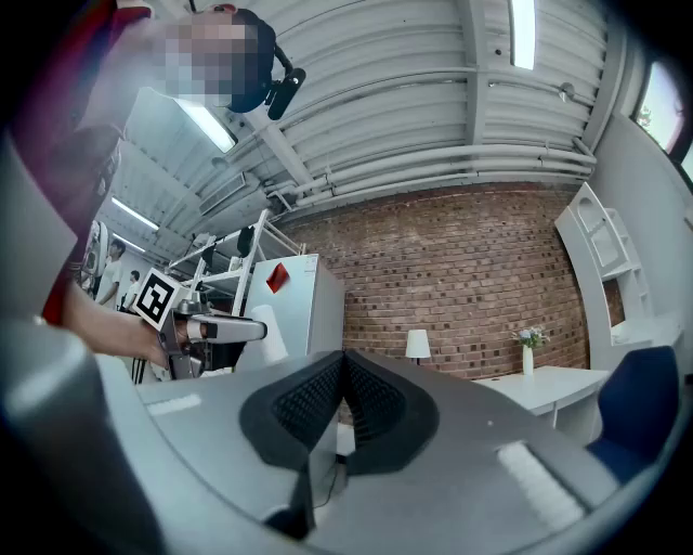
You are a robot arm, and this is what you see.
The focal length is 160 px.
Query: am i right that pixel (279, 131) is further from camera than pixel (317, 217)
Result: No
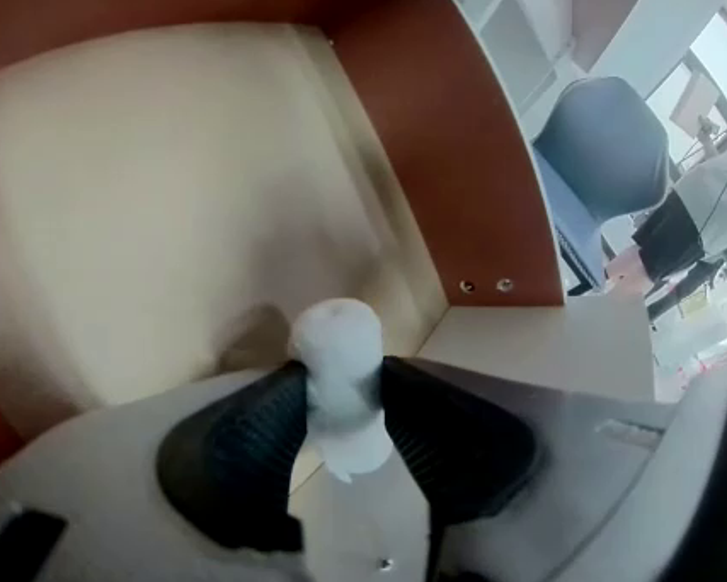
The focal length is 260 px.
Query: am i right that pixel (375, 387) is further from camera than pixel (562, 143)
Result: No
